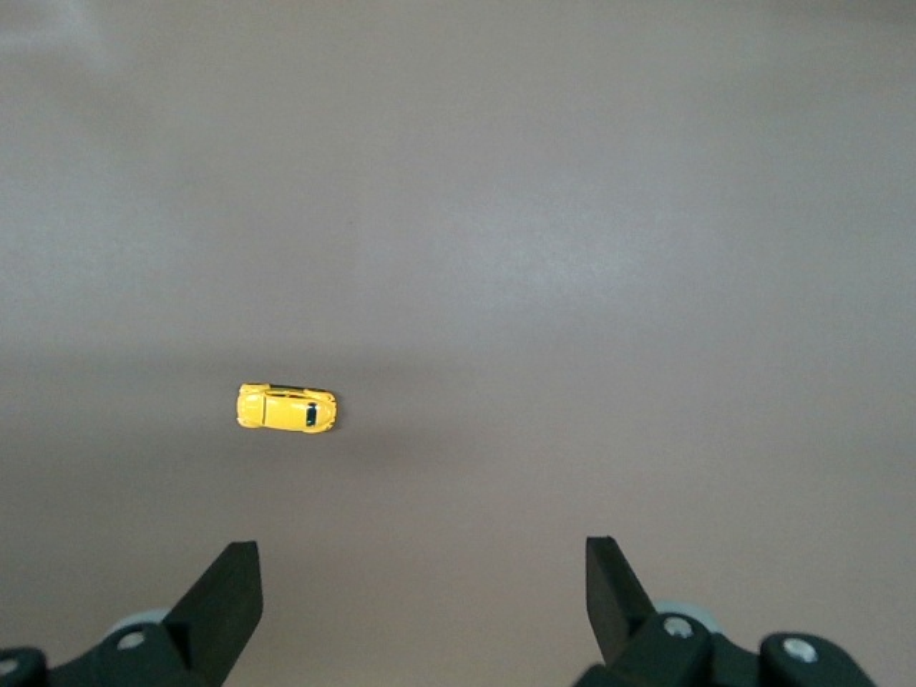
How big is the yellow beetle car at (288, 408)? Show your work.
Actual size ≈ 10.5 cm
Edge pixels: (236, 404), (337, 412)
Size in pixels = sqrt((337 - 236)^2 + (412 - 404)^2) = 101 px
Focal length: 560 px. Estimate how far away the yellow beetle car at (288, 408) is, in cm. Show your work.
Depth = focal length * actual size / size in pixels = 560 * 10.5 / 101 = 58.2 cm
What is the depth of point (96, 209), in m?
0.594
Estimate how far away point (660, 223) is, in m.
0.599
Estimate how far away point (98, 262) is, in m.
0.599
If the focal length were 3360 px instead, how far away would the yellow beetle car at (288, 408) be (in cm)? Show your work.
Depth = focal length * actual size / size in pixels = 3360 * 10.5 / 101 = 349.3 cm
